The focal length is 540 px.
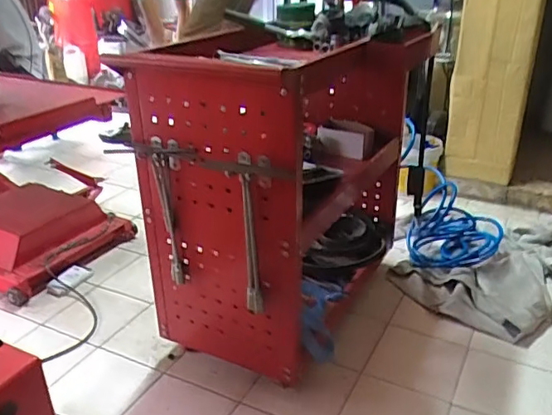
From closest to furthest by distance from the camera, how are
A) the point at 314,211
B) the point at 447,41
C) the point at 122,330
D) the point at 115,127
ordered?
the point at 314,211 < the point at 122,330 < the point at 447,41 < the point at 115,127

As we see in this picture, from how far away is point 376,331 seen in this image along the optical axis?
1421 millimetres

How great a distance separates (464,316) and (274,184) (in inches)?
32.15

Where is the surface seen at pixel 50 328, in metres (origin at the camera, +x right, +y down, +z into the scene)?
(-0.606, 0.324, 1.453)

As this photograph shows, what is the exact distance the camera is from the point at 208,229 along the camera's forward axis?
108.9 centimetres

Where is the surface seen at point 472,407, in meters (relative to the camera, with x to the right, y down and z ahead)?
(0.431, 0.437, 1.187)

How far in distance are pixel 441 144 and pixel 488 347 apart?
1166 mm

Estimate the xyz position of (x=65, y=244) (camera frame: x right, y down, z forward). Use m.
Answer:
(-0.653, 0.114, 1.675)

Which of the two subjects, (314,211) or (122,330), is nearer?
(314,211)

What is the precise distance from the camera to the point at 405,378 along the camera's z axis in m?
1.263

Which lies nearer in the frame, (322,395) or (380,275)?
(322,395)

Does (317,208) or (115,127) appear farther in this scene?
(115,127)

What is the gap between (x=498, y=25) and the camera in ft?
6.862

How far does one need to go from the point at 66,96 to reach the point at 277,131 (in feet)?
3.619

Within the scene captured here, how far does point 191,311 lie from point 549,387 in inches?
32.93

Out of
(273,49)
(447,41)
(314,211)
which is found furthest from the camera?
(447,41)

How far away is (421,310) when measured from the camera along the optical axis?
1.526 meters

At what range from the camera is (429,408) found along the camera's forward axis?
1.181 meters

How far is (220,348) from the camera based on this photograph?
1.215m

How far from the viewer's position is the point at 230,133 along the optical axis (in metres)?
0.990

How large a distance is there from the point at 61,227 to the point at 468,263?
1269 millimetres

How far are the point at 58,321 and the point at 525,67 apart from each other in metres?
1.917

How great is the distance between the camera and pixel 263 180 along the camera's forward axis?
3.115ft
